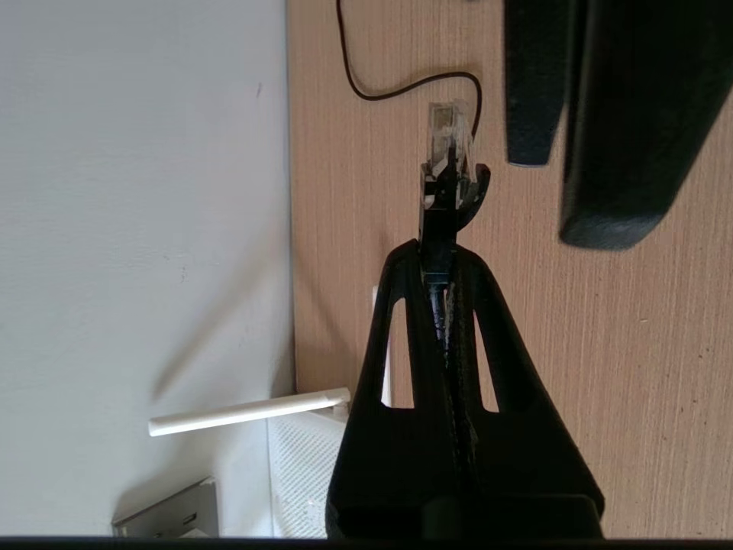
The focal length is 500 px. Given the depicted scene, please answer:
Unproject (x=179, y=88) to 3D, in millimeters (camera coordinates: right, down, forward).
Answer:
(-151, -151, 414)

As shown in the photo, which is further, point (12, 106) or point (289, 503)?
point (289, 503)

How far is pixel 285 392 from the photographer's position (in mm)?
524

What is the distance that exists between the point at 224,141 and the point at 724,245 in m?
0.387

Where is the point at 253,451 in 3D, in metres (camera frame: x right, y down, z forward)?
(-0.111, 0.175, 0.498)

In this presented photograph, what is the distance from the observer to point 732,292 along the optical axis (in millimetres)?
277

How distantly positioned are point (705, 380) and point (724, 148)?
137 millimetres

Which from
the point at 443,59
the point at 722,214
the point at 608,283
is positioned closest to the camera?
the point at 722,214

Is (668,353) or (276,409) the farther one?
(276,409)

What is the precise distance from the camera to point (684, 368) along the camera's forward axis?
296 millimetres

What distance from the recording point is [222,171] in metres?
0.448

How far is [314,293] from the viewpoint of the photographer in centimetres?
49.3

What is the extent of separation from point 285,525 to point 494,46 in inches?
18.75

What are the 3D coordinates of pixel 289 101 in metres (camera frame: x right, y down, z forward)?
(-0.074, -0.169, 0.494)

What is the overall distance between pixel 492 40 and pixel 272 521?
1.615ft

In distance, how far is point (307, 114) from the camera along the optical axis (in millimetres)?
480

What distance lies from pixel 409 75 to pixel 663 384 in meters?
0.294

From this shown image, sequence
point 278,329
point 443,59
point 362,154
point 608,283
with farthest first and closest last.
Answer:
point 278,329, point 362,154, point 443,59, point 608,283

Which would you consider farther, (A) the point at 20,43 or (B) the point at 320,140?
(B) the point at 320,140

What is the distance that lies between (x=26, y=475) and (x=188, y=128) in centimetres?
28.1

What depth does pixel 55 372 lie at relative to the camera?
359 mm

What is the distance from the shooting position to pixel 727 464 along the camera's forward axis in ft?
0.943

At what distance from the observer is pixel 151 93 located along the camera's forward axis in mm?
397
